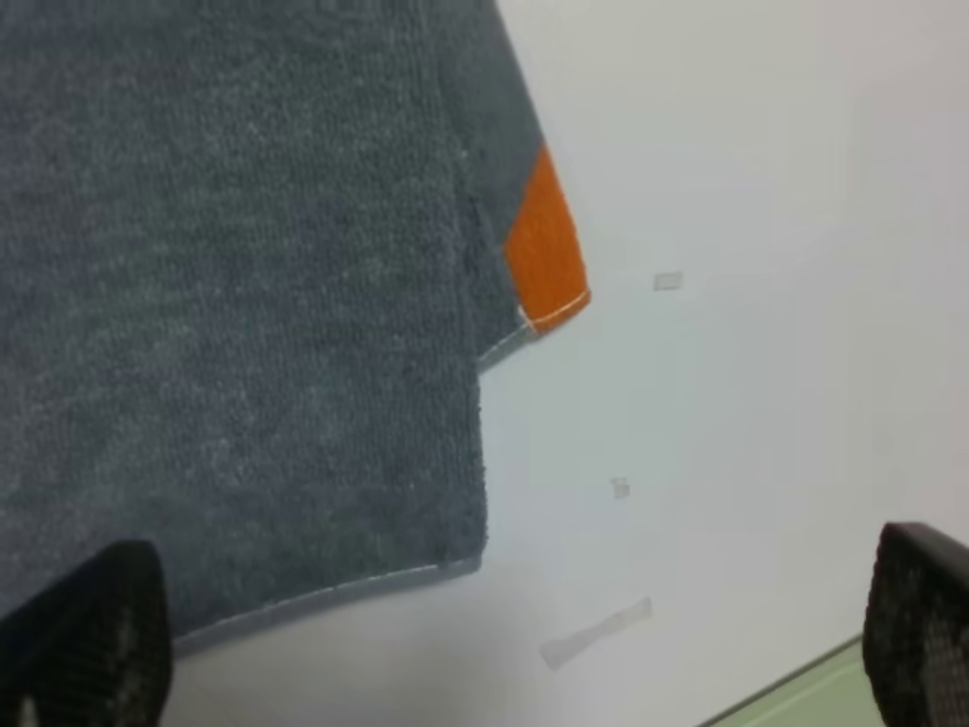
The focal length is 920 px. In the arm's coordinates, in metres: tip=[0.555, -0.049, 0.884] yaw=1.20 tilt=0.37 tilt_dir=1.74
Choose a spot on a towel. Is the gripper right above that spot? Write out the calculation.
Towel: pixel (244, 303)
Where the gripper would land: (321, 374)
Gap right in the image ≈ -0.019 m
Gap up in the image ≈ 0.021 m
Image right, in the arm's axes = (cos(yaw), sin(yaw)) = (cos(1.20), sin(1.20)) = (0.362, 0.932)
Image up, in the arm's axes = (-sin(yaw), cos(yaw)) = (-0.932, 0.362)
Move = gap right * image right + gap up * image up = -0.019 * (0.362, 0.932) + 0.021 * (-0.932, 0.362) = (-0.026, -0.010) m
New position = tip + move = (0.555, -0.049) + (-0.026, -0.010) = (0.529, -0.059) m
Length of the move = sqrt((-0.026)^2 + (-0.010)^2) = 0.028 m
Lined up (within 0.02 m)? 0.028 >= 0.02, so no
